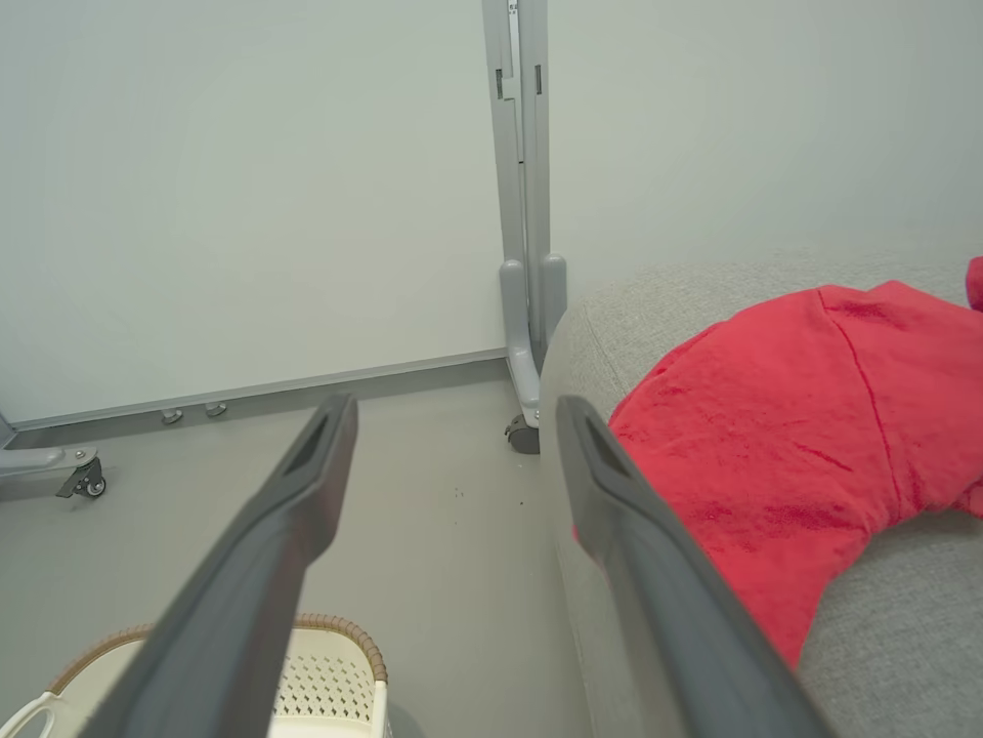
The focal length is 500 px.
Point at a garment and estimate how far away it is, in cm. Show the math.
Pixel: (836, 416)
Edges: (756, 306), (910, 515)
Span in the image = √((910 − 756)² + (515 − 306)²) = 260 px
Actual span ≈ 10.4 cm
Depth = focal length × actual span ÷ span in the image = 500 × 10.4 ÷ 260 = 20.0 cm
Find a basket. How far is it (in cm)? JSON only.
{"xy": [331, 703], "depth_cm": 47.2}
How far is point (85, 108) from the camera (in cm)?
65.8
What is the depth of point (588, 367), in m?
0.396
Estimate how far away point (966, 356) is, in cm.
19.2
